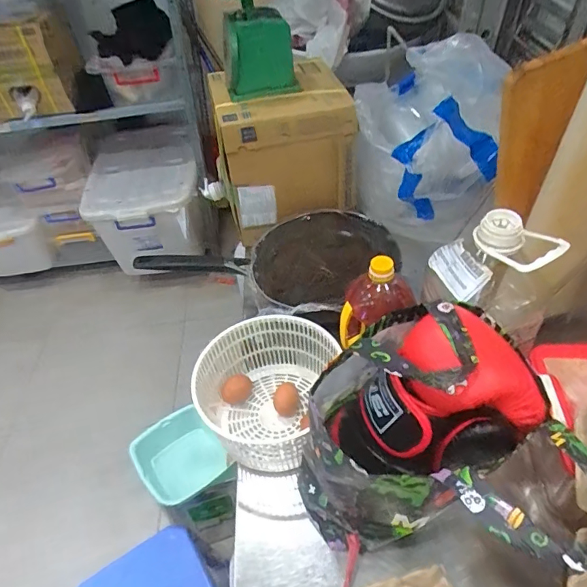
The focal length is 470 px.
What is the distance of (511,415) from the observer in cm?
46.6

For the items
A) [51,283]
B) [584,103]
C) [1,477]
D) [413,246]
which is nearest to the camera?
[584,103]

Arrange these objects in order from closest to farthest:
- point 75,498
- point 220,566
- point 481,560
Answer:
1. point 481,560
2. point 220,566
3. point 75,498

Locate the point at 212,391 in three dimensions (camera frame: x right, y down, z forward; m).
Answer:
(-0.137, 0.164, 0.792)

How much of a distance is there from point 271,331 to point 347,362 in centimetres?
27.8

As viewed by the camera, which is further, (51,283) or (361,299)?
(51,283)

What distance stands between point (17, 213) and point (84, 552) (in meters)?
1.508

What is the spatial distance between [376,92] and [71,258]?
170.7cm

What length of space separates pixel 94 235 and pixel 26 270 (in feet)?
1.525

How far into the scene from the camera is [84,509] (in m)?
1.530

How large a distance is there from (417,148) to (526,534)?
0.674 meters

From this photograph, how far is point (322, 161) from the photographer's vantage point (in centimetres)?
99.0

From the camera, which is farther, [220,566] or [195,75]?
[195,75]

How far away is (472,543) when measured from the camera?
0.601 metres

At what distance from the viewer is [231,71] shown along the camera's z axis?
3.253 ft

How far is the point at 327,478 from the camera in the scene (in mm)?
499

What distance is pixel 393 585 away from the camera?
1.822 feet

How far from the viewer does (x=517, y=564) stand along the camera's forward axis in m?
0.553

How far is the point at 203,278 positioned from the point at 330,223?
1172mm

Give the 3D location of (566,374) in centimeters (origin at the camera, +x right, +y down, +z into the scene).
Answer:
(36.0, 10.7, 62.2)

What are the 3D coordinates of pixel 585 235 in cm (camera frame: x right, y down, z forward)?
(41.3, -8.2, 66.8)

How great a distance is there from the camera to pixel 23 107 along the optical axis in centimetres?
185.1

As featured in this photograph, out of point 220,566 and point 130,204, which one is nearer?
point 220,566
